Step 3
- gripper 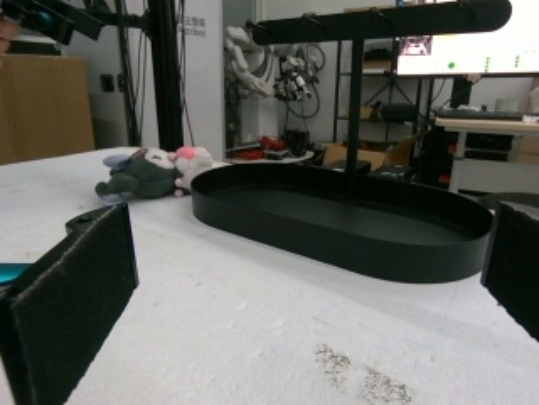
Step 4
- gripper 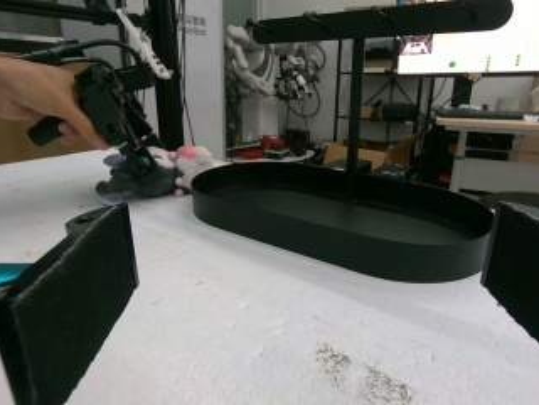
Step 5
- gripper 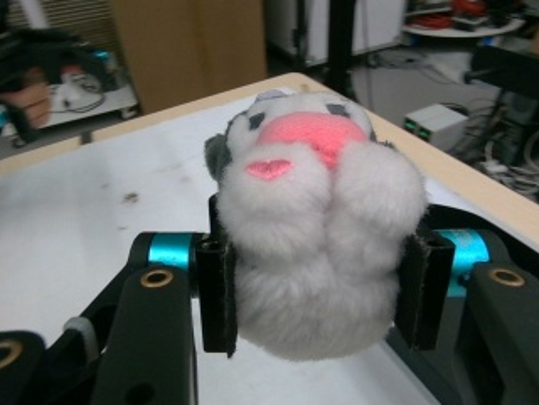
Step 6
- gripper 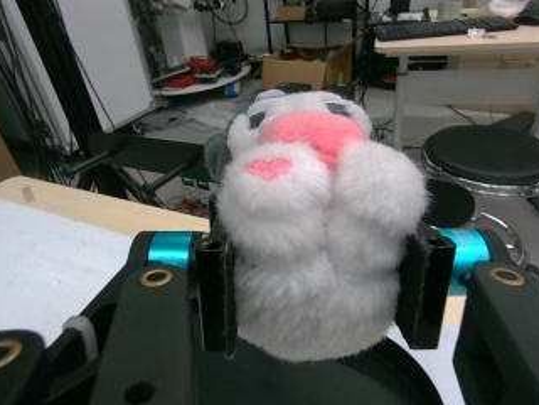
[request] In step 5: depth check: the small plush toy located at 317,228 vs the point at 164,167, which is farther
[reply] point at 164,167
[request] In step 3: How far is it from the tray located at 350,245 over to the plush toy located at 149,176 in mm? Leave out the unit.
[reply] 248
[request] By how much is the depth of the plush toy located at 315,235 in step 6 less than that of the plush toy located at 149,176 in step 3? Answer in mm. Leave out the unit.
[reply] 331
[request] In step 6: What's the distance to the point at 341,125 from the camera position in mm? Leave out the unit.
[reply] 88
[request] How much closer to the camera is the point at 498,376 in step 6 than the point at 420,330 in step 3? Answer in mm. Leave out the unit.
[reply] 142
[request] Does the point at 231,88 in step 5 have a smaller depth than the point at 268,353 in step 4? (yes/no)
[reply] No.
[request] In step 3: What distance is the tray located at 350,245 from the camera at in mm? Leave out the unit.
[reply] 264
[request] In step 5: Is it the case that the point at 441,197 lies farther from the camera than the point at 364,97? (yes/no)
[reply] No.
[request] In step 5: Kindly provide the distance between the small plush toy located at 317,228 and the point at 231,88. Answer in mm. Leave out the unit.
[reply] 2071
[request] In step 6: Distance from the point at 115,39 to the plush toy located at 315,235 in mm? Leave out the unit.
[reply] 2498
